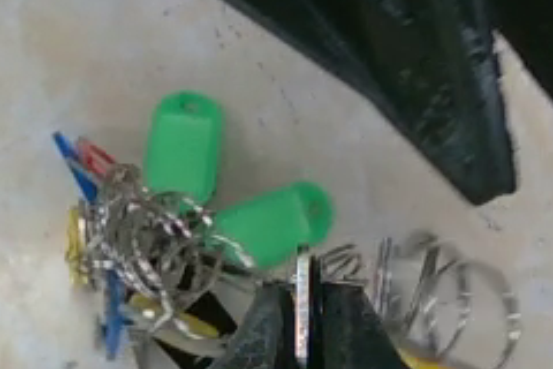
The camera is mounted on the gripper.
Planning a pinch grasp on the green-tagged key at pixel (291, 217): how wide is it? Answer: 2.1 centimetres
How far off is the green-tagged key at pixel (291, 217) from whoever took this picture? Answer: 28.9 centimetres
